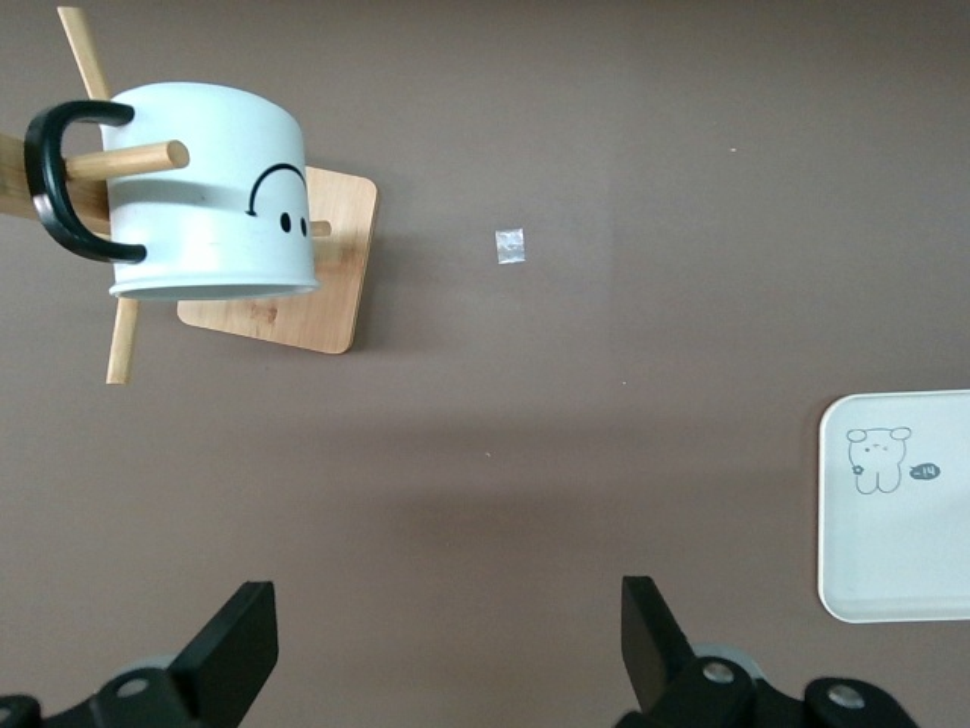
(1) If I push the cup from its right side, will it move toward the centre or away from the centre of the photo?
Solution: away from the centre
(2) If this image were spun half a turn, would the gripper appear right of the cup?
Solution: no
